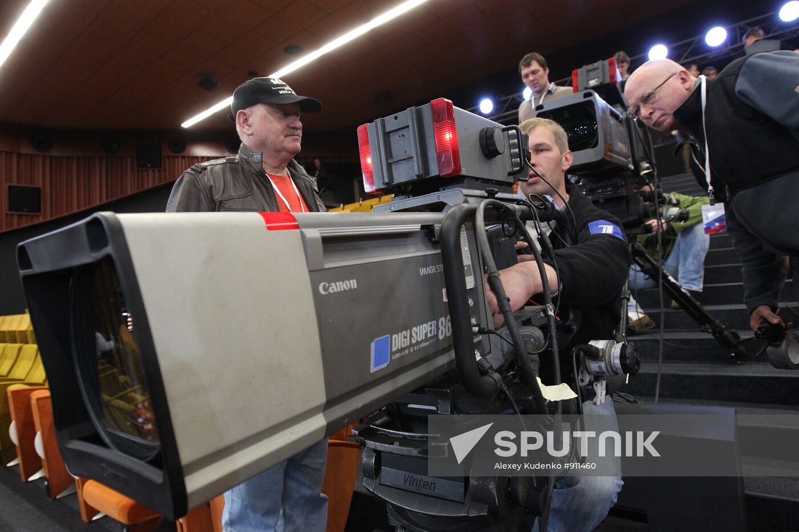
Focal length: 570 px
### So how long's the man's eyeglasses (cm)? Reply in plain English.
Looks like 19cm.

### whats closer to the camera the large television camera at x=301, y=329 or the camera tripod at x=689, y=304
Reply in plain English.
The large television camera.

